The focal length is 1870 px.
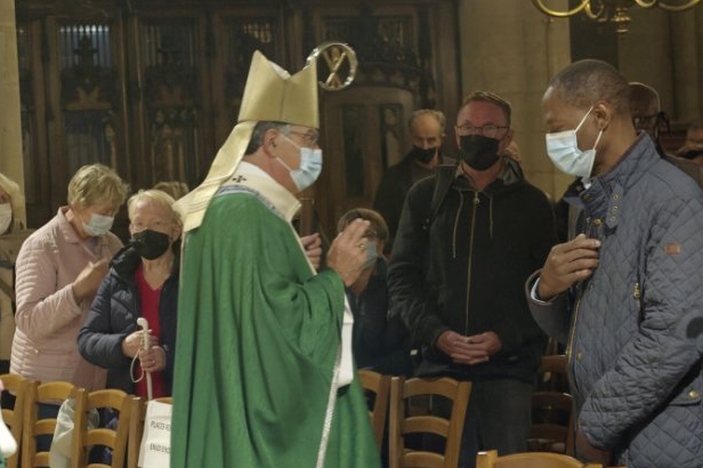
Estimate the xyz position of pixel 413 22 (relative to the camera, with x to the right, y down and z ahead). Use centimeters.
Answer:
(50, -170, 1509)

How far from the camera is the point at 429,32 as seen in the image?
15.1 meters

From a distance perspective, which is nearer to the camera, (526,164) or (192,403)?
(192,403)

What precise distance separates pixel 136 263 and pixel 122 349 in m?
0.35

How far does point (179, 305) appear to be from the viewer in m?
5.22

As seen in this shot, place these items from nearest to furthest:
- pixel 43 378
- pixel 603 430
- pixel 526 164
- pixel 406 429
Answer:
1. pixel 603 430
2. pixel 406 429
3. pixel 43 378
4. pixel 526 164

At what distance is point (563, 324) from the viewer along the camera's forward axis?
5151 millimetres

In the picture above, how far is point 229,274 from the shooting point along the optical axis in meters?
5.05

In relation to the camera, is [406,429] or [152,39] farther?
[152,39]

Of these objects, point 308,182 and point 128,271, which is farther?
point 128,271

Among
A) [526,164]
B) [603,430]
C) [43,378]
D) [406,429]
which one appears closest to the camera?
[603,430]

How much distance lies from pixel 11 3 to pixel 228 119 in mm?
5318

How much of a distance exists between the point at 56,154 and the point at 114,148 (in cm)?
49

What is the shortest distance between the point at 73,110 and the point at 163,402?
9.37 meters

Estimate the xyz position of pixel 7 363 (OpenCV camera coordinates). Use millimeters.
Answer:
(-1564, 589, 8486)

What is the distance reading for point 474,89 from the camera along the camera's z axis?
47.9 ft

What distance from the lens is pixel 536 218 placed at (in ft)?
21.6

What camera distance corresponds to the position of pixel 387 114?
15.1 meters

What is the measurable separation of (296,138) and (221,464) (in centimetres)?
92

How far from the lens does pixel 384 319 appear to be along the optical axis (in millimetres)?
7090

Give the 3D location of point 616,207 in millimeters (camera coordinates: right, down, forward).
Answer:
(674, -68, 4769)

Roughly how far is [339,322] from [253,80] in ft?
2.37

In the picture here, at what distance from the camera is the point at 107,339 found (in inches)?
264
